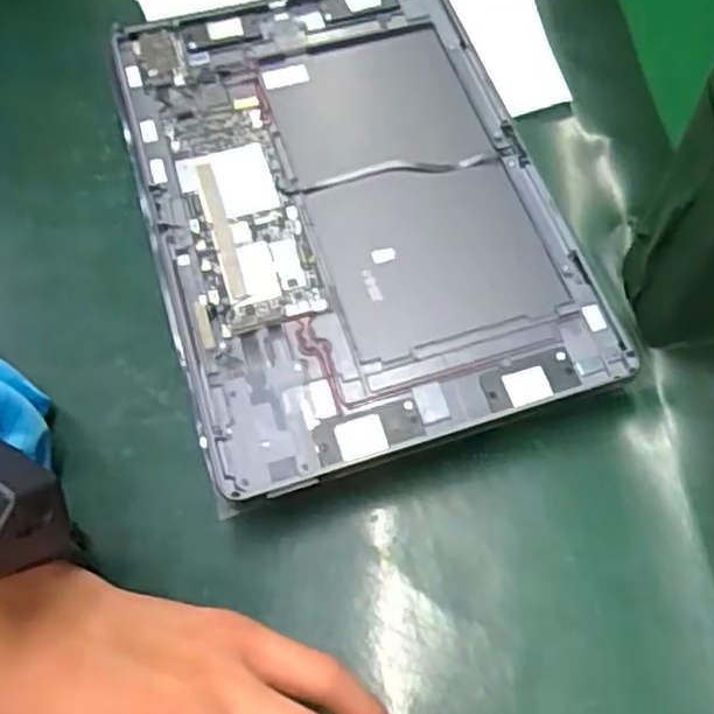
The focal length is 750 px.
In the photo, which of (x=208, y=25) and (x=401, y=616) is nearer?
(x=401, y=616)

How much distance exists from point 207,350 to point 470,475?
115 mm

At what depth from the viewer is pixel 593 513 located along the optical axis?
11.26 inches

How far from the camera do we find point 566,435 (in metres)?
0.302

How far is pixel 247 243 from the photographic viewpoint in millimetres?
327

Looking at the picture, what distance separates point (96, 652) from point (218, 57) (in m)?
0.278

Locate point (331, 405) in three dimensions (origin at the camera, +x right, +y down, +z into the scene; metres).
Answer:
(-0.009, 0.019, 0.290)

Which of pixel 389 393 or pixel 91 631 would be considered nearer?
pixel 91 631

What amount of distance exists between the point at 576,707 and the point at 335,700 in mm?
86

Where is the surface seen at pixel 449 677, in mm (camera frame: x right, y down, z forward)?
(34, 115, 261)

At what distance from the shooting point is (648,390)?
293 millimetres

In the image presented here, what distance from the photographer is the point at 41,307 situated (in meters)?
0.354

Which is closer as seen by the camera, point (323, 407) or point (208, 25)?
point (323, 407)

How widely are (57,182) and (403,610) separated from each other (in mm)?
258

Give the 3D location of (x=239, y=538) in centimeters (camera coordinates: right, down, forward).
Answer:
(-4.5, 7.1, 29.5)

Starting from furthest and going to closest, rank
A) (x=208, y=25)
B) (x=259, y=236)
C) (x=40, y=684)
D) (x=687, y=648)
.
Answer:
(x=208, y=25)
(x=259, y=236)
(x=687, y=648)
(x=40, y=684)

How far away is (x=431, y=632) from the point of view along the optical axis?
270mm

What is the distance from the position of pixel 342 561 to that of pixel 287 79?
0.762 feet

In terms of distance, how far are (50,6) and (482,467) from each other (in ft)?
1.185

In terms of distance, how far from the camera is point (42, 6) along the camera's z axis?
1.500ft

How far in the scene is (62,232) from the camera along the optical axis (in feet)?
1.211

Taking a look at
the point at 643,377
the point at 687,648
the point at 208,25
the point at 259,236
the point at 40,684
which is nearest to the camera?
the point at 40,684

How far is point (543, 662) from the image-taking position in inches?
10.23
